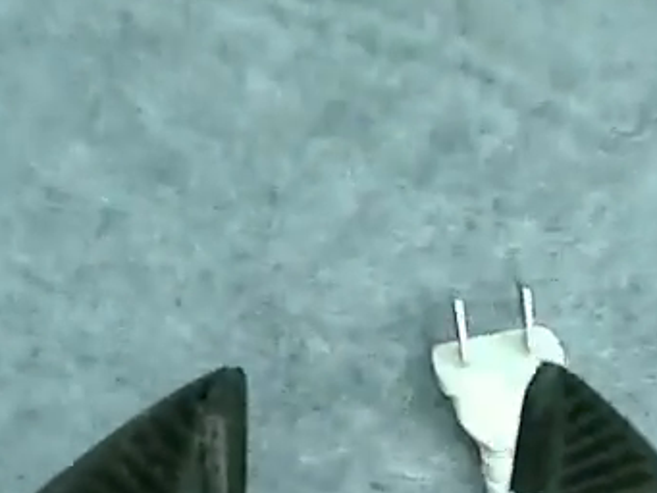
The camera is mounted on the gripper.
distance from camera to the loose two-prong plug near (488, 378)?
It's roughly 17.7 centimeters from the lens.

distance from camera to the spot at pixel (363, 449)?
It's roughly 18.2 centimeters from the lens.

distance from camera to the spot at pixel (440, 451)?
It's roughly 18.4 centimeters from the lens.

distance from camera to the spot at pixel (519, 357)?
It's roughly 17.7 centimeters from the lens.

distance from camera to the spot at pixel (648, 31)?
It's roughly 15.7 centimeters from the lens.

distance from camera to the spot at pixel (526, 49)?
It's roughly 15.8 centimeters from the lens.

